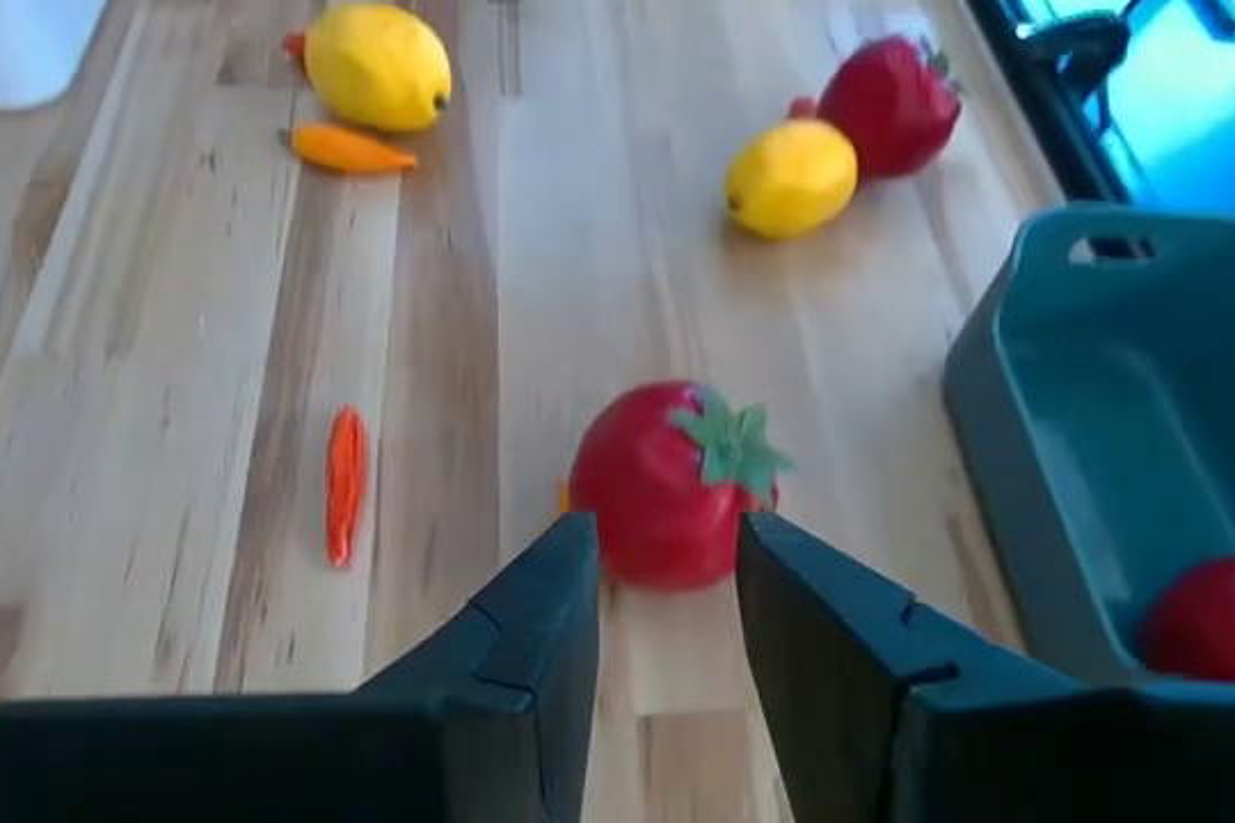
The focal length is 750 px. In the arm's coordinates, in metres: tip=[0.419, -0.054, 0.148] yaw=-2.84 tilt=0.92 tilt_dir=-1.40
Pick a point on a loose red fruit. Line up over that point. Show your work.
Loose red fruit: pixel (664, 478)
Where the gripper would land: (558, 714)
Gap right in the picture ≈ 0.022 m
Gap up in the picture ≈ 0.057 m
Picture right, in the arm's axes = (cos(yaw), sin(yaw)) = (cos(-2.84), sin(-2.84)) = (-0.955, -0.297)
Picture up, in the arm's axes = (-sin(yaw), cos(yaw)) = (0.297, -0.955)
Move = gap right · picture right + gap up · picture up = 0.022 · (-0.955, -0.297) + 0.057 · (0.297, -0.955) = (-0.004, -0.061) m
Target = tip + move = (0.419, -0.054) + (-0.004, -0.061) = (0.415, -0.115) m
Distance to move = √((-0.004)² + (-0.061)²) = 0.061 m
Lined up already (within 0.02 m)? 0.061 ≥ 0.02, so no
